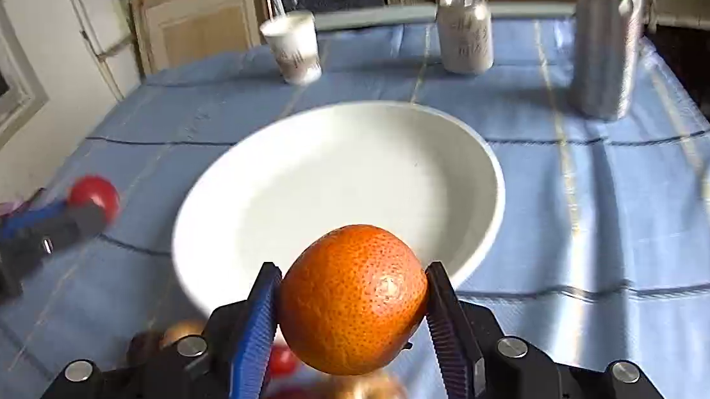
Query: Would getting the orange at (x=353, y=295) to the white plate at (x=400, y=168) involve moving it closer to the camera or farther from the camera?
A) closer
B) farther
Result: B
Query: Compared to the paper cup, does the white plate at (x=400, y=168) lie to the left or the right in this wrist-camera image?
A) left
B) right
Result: B
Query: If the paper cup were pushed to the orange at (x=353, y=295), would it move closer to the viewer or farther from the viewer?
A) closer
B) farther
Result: A
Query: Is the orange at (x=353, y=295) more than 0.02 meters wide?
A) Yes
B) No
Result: A
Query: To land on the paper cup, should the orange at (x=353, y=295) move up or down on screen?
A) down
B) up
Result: B
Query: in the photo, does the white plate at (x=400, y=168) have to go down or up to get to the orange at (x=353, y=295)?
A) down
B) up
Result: A
